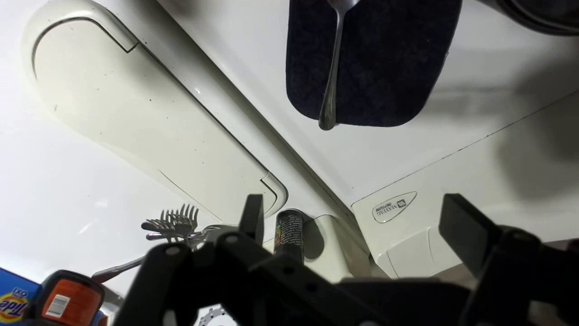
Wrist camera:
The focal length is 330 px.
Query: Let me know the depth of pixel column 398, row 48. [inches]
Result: 12.6 inches.
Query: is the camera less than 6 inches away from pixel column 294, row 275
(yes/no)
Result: Yes.
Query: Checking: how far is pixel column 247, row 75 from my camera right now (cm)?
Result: 34.4 centimeters.
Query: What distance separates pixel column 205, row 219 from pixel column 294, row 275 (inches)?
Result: 15.9 inches.
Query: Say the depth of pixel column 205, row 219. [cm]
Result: 47.0 centimeters.
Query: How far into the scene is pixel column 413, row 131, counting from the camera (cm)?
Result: 39.1 centimeters.
